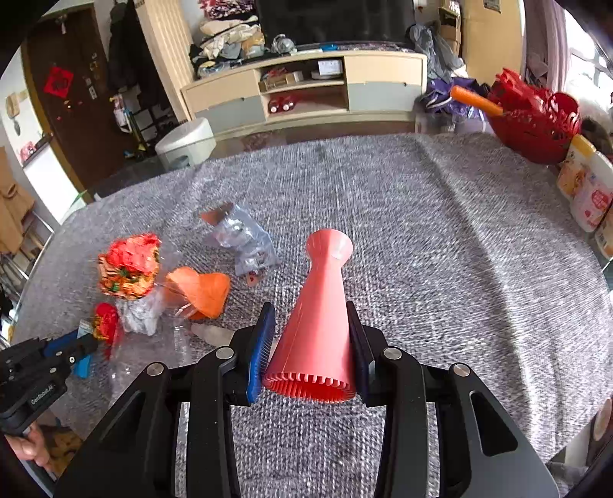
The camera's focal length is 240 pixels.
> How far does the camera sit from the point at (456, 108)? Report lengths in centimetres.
95.3 centimetres
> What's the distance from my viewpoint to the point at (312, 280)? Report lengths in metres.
0.114 metres
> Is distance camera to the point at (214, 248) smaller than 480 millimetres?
yes
